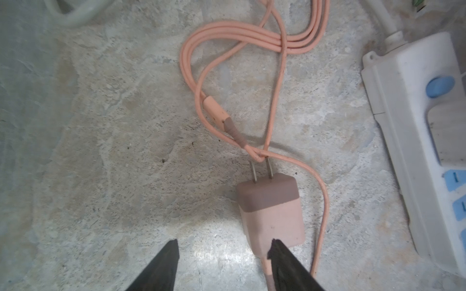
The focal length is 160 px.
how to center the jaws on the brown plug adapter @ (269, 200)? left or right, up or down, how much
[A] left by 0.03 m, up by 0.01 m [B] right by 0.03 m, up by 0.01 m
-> [B] right by 0.03 m, up by 0.01 m
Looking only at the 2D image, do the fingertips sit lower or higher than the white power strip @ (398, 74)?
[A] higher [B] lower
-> [B] lower
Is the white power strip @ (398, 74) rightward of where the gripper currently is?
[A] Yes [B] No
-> [A] Yes
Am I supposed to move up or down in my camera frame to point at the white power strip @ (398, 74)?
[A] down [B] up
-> [B] up
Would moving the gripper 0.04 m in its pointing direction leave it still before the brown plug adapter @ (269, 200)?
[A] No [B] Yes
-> [A] No
